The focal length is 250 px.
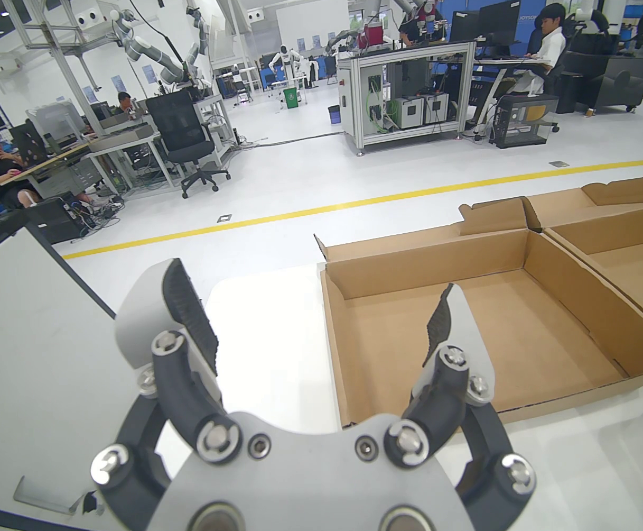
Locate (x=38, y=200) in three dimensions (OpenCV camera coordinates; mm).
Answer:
(-3139, -732, 2494)

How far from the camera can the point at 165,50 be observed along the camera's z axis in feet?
10.775

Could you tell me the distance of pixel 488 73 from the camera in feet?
8.599

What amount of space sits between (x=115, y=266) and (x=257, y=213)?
4.146 feet

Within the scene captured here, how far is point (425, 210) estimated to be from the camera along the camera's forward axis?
6.291 feet

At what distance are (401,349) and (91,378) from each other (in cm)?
54.9

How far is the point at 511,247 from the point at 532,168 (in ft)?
8.211

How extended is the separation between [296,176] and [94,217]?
2494 mm

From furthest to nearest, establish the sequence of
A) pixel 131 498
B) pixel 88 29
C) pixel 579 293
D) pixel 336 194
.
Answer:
pixel 88 29 > pixel 336 194 > pixel 579 293 > pixel 131 498

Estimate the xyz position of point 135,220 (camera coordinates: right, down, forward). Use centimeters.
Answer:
(-203.3, -49.1, 263.5)

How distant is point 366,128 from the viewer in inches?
114.84

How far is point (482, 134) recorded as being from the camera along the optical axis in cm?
283.5

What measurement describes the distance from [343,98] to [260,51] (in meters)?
4.126

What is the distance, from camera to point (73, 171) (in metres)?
2.928

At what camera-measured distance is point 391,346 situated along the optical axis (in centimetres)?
33.0

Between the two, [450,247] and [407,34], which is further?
[407,34]

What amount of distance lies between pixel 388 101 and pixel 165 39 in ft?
9.824

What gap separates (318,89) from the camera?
19.139 ft

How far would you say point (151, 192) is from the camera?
3.194 m

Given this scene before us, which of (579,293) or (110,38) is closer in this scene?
(579,293)

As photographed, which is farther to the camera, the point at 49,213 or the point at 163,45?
the point at 163,45

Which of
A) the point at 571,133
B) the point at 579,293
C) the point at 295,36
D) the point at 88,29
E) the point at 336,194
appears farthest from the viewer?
the point at 295,36

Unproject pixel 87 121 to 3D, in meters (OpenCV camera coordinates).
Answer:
(-3.647, -2.247, 3.594)
